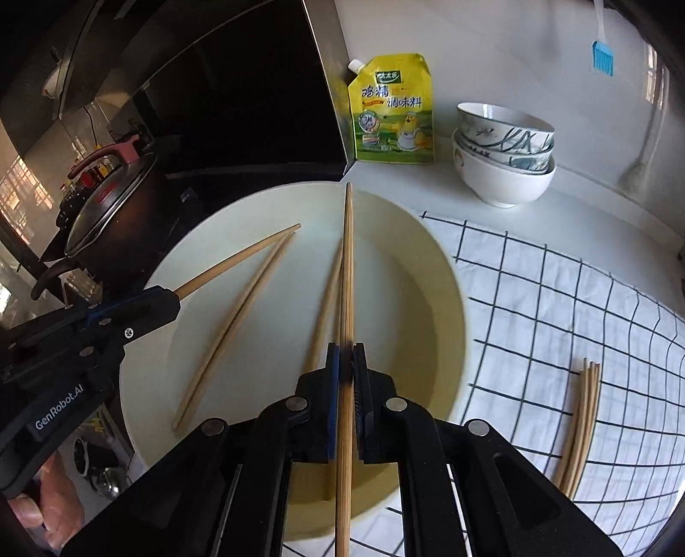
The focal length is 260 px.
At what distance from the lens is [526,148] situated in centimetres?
18.1

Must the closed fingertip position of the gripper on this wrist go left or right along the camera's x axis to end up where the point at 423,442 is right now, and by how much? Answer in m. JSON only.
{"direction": "right", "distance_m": 0.020}

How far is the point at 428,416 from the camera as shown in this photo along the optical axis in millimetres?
72

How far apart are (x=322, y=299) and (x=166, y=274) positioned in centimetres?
16.8

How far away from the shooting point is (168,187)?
28.0 cm

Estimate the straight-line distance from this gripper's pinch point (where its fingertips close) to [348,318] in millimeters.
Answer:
23

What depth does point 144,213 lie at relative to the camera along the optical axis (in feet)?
0.779

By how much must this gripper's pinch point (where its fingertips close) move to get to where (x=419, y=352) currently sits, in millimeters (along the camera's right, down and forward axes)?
(55, 8, 57)

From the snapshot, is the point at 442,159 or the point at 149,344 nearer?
the point at 149,344

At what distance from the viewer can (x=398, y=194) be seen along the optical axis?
0.327 metres

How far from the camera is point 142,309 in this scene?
103 mm

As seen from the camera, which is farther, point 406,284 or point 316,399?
point 406,284

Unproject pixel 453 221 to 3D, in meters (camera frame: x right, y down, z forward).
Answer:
(0.116, -0.075, 0.256)

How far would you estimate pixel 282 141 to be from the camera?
36.9 centimetres

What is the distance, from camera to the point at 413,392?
0.172m

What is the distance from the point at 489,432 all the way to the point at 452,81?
389 millimetres

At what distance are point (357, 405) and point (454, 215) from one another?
0.276 metres

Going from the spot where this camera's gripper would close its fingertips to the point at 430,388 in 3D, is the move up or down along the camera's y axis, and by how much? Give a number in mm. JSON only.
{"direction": "down", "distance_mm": 31}

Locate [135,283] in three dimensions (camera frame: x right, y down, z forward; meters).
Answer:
(-0.279, -0.012, 0.270)

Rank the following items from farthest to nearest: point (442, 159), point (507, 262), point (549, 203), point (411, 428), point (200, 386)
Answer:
1. point (442, 159)
2. point (549, 203)
3. point (507, 262)
4. point (200, 386)
5. point (411, 428)

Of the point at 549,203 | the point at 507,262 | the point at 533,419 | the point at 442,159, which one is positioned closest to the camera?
the point at 533,419

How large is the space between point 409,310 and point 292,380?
4.21 inches

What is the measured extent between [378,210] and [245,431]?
19.1 cm

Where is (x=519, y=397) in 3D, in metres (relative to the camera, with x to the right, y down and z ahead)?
(0.143, 0.086, 0.168)

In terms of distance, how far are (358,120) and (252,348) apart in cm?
34.7

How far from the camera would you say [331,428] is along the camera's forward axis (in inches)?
2.87

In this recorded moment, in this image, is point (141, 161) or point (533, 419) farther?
point (141, 161)
